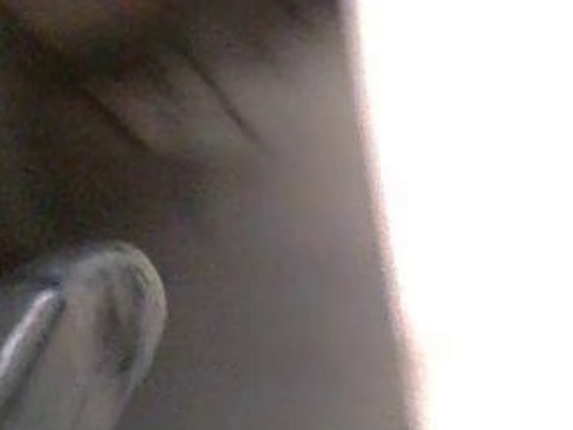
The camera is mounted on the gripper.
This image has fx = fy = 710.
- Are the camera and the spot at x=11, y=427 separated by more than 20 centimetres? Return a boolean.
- false
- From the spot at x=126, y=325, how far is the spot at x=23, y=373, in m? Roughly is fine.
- 0.03 metres or so.
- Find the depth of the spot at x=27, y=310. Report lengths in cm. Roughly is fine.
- About 7 centimetres from the camera.
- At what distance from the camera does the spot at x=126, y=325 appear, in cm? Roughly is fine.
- Depth: 9 centimetres.
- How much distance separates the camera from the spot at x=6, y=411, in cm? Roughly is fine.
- Maybe 6 centimetres.
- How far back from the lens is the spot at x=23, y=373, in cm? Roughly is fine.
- 7 centimetres, roughly.
